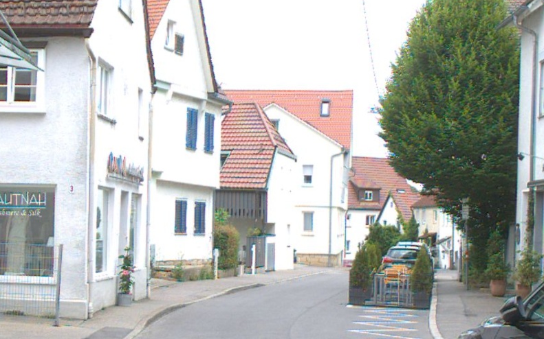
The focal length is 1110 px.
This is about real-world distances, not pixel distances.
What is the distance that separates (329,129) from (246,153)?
24502 mm

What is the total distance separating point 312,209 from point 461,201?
35429mm

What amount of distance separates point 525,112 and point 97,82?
17157mm

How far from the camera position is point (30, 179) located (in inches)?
777

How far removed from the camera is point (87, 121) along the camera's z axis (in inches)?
780

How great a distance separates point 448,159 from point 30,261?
15.9 meters

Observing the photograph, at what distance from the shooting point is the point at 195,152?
38.1m

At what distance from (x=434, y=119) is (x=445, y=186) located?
345 centimetres

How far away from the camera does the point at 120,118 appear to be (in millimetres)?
22631

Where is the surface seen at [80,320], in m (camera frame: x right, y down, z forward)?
(-3.40, 2.55, 19.48)

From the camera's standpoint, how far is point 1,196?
2442 cm

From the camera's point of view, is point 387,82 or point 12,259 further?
point 387,82

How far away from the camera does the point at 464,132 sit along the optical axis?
113ft

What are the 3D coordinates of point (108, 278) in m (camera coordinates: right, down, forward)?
(-3.16, 2.02, 21.22)

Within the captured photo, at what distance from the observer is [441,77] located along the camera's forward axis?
35.8m

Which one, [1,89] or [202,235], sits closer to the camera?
[1,89]

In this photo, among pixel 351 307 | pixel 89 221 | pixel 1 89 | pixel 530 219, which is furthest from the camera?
pixel 530 219

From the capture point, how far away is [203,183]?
3881 cm

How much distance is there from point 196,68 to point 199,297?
10.7 m

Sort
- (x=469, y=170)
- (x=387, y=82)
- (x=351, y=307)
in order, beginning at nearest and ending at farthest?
(x=351, y=307), (x=469, y=170), (x=387, y=82)

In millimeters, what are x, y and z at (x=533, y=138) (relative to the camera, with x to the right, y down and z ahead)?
(7416, -810, 32257)

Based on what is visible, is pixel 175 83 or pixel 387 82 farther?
pixel 387 82

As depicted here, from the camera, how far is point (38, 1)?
20.3 meters
